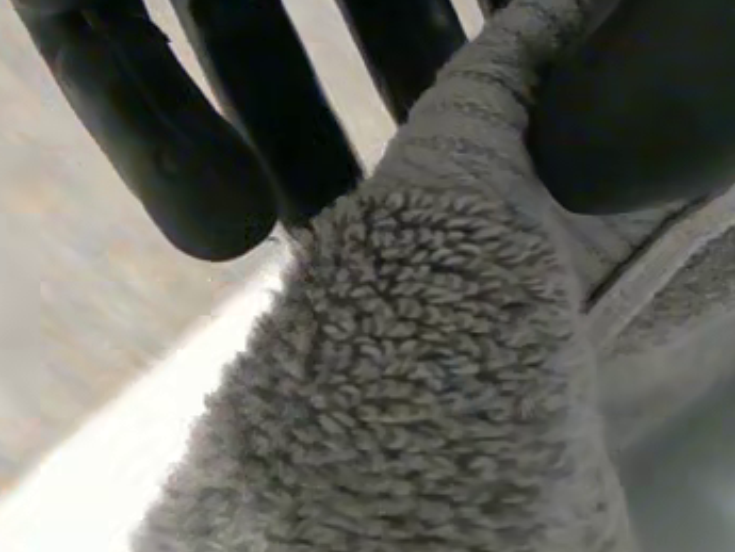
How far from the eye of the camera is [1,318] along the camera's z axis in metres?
0.61

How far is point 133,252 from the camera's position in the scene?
628 mm

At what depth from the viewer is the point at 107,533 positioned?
1.581 ft

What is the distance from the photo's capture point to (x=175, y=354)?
652mm

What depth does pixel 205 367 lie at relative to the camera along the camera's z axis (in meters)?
0.60

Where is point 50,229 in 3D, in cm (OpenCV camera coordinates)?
(-22.1, -3.3, 60.9)

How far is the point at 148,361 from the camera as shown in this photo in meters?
0.65

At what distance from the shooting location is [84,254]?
0.62m

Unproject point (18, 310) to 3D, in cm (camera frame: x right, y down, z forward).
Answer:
(-24.4, 2.4, 61.5)

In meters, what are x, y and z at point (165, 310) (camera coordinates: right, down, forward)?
(-0.149, 0.025, 0.643)

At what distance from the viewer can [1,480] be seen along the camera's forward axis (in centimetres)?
63.8

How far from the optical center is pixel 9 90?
582 millimetres
